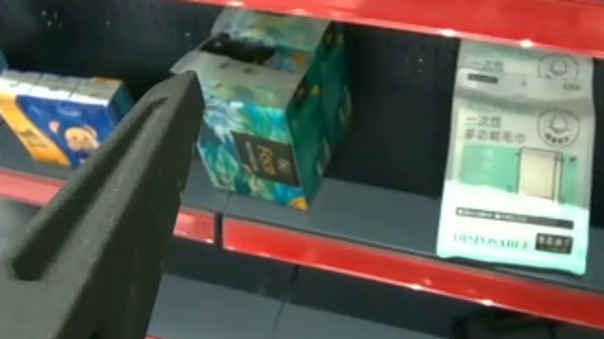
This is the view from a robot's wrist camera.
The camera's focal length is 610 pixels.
> What is the distance between the camera and the spot at pixel (239, 45)? Give it in cm. Just the number.
68.9
> What's the spatial distance between the spot at pixel (390, 97) and the spot at pixel (402, 2)? Give it in cm. Just the number.
43.0
> please estimate depth for the spot at pixel (503, 180)
Give it in cm. Just the number.
68.2
> What is the distance between the camera and the spot at pixel (556, 113)? Give it in cm. Just the number.
68.5
> From where this photo was taken, how far away is the spot at pixel (334, 134)? Give it in cm. Just the number.
78.9
> Estimate how far from the lens the spot at pixel (508, 128) is. Give it in cm. Just the number.
69.0
> Measure the straight-line distance from the spot at pixel (239, 45) to the spot at pixel (503, 180). Give it in cm. Just the number.
33.8
> Tell me the distance from the viewpoint to the spot at pixel (402, 2). Give it in cm. Just the number.
43.0
